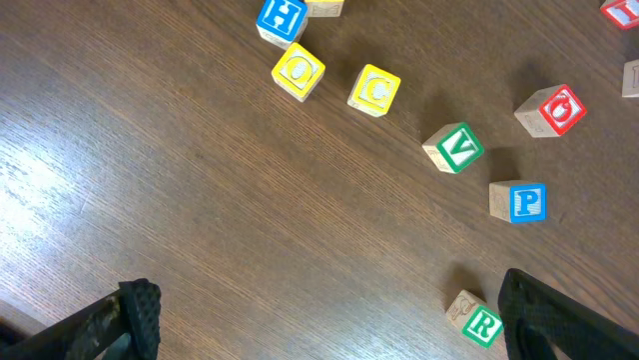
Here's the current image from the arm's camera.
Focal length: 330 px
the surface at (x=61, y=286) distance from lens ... 28.4 cm
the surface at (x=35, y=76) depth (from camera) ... 26.7 cm
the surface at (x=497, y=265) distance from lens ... 29.9 cm
